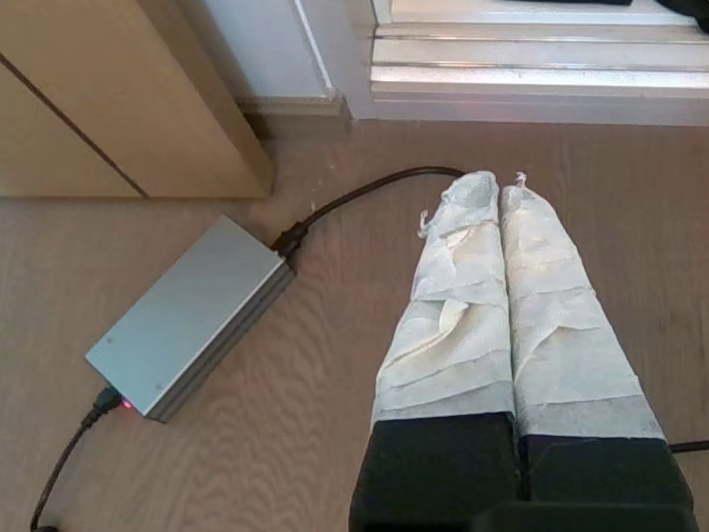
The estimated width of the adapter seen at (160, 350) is 114 millimeters.
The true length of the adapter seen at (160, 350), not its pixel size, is 216 millimeters.
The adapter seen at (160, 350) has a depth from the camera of 702 millimeters.
